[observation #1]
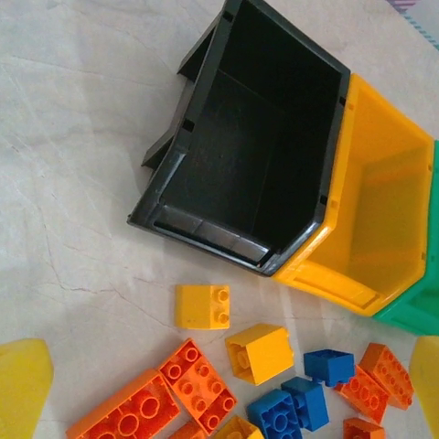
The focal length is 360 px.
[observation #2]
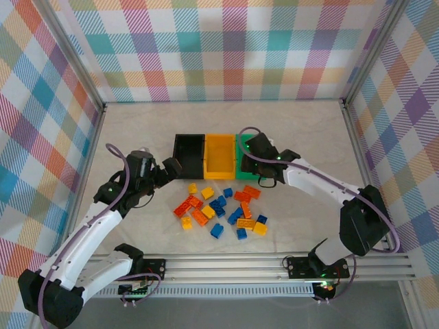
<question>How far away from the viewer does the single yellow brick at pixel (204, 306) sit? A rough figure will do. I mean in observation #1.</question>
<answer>0.26 metres</answer>
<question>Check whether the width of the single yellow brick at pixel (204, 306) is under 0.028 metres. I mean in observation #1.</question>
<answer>nope</answer>
